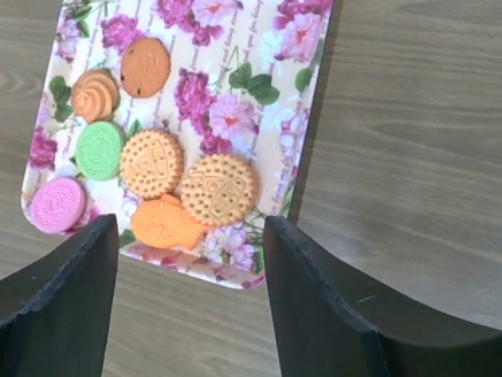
**Question:** Because of the pink cookie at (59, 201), which side of the frame is the risky lane, left or right?
**Answer:** left

**Question:** If the pink cookie must leave the photo by the nearest side, which way does it travel, right or left?
**Answer:** left

